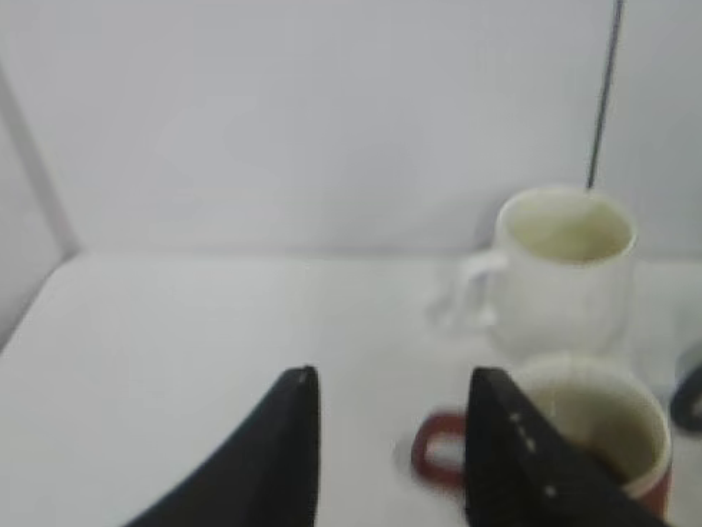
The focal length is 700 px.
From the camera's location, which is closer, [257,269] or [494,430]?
[494,430]

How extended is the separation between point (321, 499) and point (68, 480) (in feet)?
0.466

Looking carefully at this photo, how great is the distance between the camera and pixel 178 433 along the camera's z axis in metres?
0.423

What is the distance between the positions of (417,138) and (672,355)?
0.702 ft

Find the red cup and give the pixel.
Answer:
[605,433]

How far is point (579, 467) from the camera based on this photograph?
0.086m

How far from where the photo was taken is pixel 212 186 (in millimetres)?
501

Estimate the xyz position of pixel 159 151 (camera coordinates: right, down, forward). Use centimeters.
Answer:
(-13.0, -7.7, 48.4)

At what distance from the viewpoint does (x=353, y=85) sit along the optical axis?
0.440 metres

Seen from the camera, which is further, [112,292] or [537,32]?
[112,292]

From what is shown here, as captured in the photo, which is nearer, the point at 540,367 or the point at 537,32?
the point at 540,367

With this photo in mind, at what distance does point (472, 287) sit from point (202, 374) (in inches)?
7.20

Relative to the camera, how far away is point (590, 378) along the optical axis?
0.340 meters

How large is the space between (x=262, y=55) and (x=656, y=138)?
0.843 ft

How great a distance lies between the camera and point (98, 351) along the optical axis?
479 mm

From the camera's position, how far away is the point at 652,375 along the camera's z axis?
17.06 inches

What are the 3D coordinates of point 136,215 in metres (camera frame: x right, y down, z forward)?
(-0.157, -0.035, 0.523)

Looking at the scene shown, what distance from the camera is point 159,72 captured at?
17.51 inches
